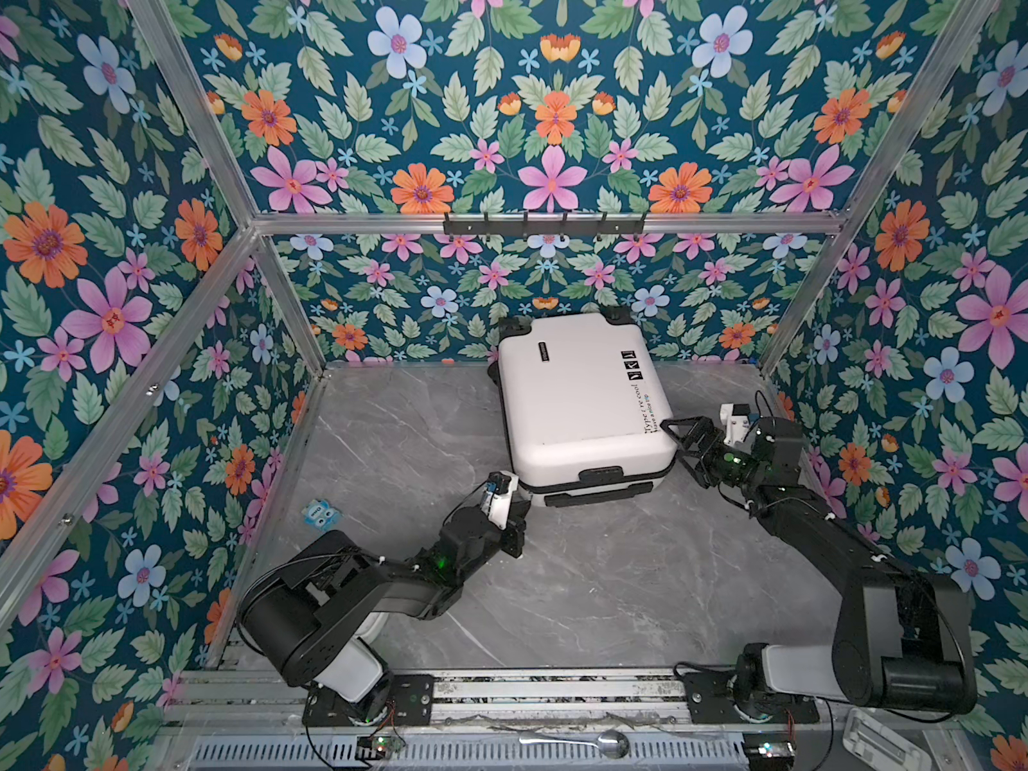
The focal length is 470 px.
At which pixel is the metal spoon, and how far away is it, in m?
(614, 745), 0.686 m
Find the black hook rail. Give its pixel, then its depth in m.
(485, 225), 0.937 m
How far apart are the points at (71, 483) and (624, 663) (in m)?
0.820
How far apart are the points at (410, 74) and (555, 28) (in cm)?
23.6
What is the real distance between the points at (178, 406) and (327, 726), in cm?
56.9
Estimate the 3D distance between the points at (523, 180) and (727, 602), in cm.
86.9
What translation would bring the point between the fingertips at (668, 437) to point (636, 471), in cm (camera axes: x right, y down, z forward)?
-5.9, 6.3, 0.1
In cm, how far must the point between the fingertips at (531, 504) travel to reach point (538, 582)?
14.7
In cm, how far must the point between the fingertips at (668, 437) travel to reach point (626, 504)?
18.2
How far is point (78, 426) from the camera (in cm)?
60.4
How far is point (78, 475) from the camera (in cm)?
56.8
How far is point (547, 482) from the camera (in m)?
0.860
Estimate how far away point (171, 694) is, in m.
0.759
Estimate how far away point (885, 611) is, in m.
0.436
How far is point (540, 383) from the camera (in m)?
0.914
